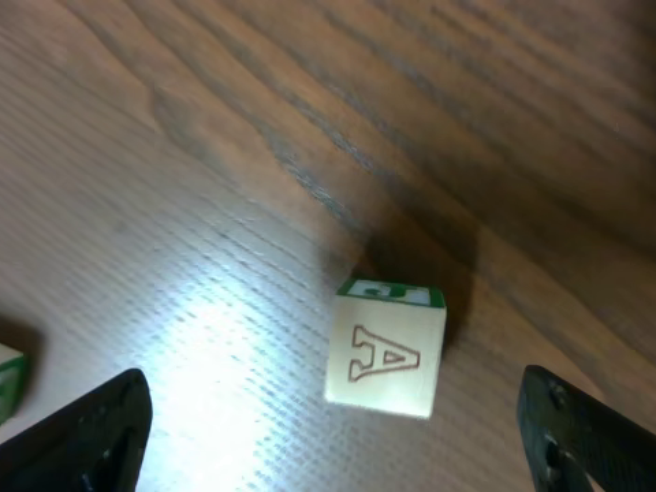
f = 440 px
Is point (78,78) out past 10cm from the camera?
yes
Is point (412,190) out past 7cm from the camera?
yes
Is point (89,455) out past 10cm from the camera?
no
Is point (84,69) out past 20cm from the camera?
no
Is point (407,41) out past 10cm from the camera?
yes
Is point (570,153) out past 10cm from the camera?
yes
